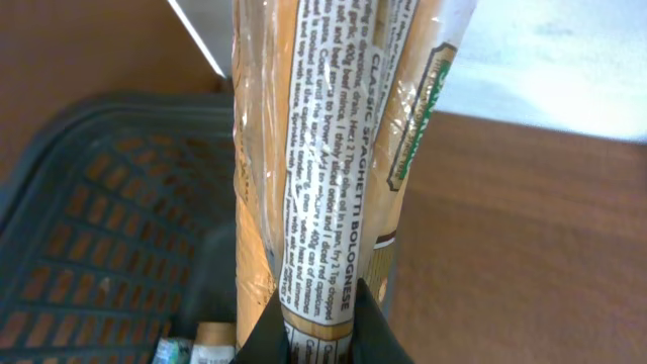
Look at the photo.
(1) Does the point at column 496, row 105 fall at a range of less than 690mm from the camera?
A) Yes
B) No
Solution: A
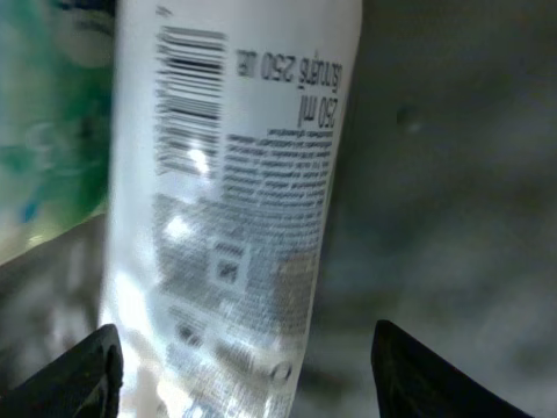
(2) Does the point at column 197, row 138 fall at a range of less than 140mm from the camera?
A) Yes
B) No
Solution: A
